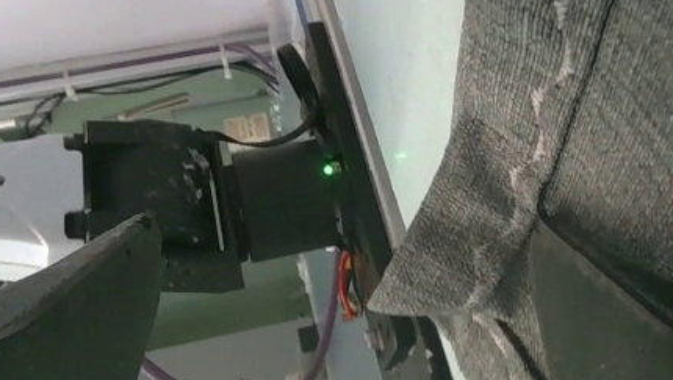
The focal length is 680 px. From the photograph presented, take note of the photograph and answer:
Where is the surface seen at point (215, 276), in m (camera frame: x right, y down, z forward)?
(-0.063, 0.044, 0.358)

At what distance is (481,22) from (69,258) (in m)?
0.091

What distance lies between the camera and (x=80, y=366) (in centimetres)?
10.5

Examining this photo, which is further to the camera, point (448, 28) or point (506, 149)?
point (448, 28)

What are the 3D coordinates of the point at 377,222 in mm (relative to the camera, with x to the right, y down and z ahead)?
(21, 16, 346)

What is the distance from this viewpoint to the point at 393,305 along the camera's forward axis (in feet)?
0.621

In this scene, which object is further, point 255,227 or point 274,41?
point 274,41

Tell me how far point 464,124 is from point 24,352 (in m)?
0.104

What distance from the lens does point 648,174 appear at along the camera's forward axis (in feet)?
0.370

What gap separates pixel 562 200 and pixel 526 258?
0.024m

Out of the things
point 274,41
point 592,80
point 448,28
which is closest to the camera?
point 592,80

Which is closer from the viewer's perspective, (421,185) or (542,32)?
(542,32)

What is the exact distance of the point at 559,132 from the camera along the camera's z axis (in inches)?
5.19

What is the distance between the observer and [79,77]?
70.2 cm

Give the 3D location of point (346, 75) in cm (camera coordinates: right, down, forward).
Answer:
(0.6, -6.2, 36.3)

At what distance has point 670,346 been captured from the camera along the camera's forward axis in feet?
0.273

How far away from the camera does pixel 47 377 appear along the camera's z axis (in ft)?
0.307

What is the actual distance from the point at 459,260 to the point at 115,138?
23.3cm

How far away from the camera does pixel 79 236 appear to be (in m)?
0.318

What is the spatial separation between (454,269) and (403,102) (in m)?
0.112

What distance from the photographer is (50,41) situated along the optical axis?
67.3 centimetres

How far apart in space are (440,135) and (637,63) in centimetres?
12.1

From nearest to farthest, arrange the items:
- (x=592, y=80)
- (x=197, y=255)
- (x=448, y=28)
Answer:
(x=592, y=80), (x=448, y=28), (x=197, y=255)
